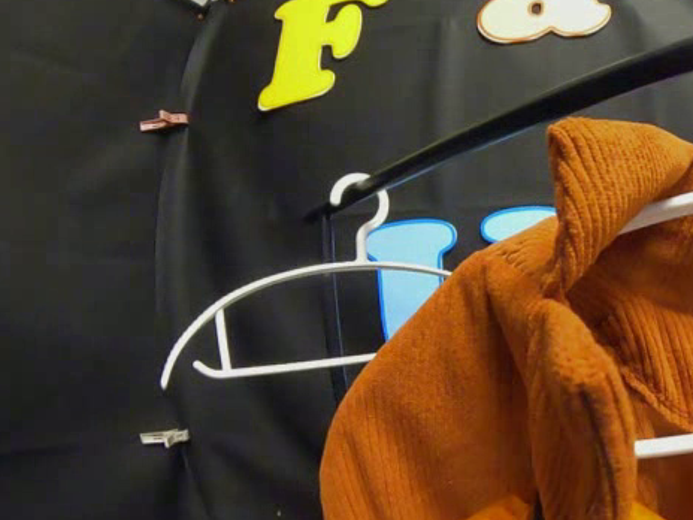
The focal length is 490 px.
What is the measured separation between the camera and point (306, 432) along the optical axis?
0.858m

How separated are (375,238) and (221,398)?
0.503m

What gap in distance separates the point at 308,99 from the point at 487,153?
396 mm

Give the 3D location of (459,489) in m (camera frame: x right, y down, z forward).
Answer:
(0.029, 0.083, 0.135)

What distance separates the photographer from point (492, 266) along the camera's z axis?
0.436ft

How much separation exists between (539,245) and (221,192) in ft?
3.051

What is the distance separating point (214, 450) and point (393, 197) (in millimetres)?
701

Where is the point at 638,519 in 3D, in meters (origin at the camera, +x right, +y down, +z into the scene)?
(0.063, 0.074, 0.084)

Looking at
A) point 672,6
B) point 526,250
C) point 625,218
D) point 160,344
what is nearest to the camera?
point 625,218

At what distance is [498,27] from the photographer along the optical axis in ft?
2.437

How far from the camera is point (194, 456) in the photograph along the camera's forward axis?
3.092 feet

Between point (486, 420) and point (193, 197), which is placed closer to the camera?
point (486, 420)

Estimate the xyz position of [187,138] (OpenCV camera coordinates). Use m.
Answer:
(-0.398, -0.302, 1.052)

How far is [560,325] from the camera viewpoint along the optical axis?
0.327ft

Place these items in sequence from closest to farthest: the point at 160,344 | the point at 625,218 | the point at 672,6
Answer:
the point at 625,218, the point at 672,6, the point at 160,344

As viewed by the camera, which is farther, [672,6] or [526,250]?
[672,6]

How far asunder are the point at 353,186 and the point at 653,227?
355mm

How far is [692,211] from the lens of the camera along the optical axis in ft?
0.369

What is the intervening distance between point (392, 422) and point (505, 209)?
61.1 centimetres

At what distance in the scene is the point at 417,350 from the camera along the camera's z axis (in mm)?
146

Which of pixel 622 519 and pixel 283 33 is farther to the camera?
pixel 283 33

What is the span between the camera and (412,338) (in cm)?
14.9

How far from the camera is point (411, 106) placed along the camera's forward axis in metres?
0.799
